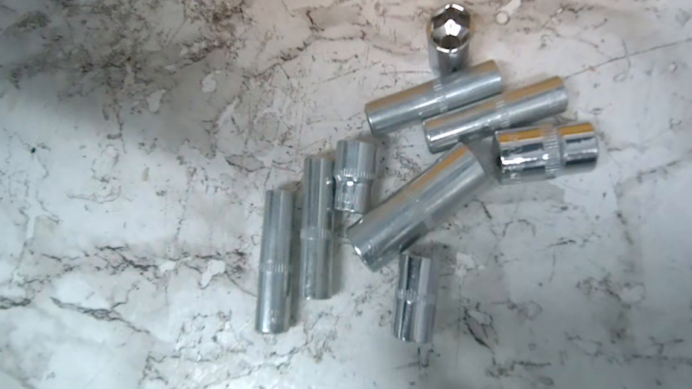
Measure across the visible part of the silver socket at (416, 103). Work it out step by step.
Physical size ≈ 4.9 cm
Endpoints: (368, 120), (500, 74)
Size in the image = √((500 − 368)² + (120 − 74)²) = 140 px
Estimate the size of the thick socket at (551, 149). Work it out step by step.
Physical size ≈ 3.1 cm
Endpoints: (498, 158), (597, 143)
Size in the image = √((597 − 498)² + (158 − 143)²) = 100 px
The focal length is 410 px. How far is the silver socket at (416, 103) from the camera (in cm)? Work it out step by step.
Depth = focal length × physical size / size in the image = 410 × 4.9 / 140 = 14.4 cm
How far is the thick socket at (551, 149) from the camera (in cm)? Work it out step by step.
Depth = focal length × physical size / size in the image = 410 × 3.1 / 100 = 12.7 cm
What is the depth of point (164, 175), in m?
0.169
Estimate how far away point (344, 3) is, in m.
0.166
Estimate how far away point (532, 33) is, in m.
0.150
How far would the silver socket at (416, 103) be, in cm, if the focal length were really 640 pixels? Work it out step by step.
Depth = focal length × physical size / size in the image = 640 × 4.9 / 140 = 22.4 cm
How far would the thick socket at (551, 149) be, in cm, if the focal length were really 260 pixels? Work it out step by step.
Depth = focal length × physical size / size in the image = 260 × 3.1 / 100 = 8.1 cm
